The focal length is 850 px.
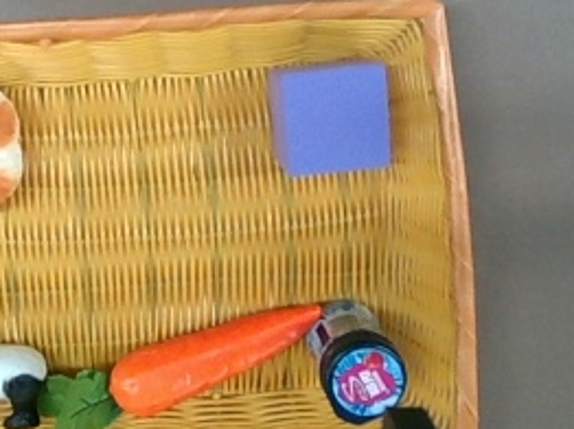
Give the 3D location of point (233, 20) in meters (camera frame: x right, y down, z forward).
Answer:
(-0.031, -0.112, 0.482)

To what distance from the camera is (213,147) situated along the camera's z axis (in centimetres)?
54.8

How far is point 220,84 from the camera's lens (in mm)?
541

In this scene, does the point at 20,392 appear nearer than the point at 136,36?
No

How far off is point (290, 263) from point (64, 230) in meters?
0.149

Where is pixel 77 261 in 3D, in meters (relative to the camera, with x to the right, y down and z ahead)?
(-0.138, 0.031, 0.551)

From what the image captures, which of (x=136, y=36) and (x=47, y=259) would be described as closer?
(x=136, y=36)

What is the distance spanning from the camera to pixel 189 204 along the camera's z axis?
0.553m

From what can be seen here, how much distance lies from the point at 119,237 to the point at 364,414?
0.616ft

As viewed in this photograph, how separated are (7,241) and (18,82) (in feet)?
0.346

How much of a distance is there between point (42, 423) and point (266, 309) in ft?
0.536

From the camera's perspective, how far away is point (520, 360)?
60.5 cm

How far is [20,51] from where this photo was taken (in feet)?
1.591

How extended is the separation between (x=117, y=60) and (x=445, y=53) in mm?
195

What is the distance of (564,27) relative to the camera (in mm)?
567

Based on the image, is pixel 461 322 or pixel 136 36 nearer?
pixel 136 36

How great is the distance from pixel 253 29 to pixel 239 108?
0.067 meters

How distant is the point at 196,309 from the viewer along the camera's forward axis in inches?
22.24

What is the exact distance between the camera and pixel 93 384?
0.539m

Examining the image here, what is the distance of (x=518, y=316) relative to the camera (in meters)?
0.599

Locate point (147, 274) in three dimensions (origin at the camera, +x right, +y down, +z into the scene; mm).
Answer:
(-92, 39, 558)

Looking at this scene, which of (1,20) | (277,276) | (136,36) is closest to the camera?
(136,36)

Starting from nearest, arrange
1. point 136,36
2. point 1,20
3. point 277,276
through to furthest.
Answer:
1. point 136,36
2. point 1,20
3. point 277,276
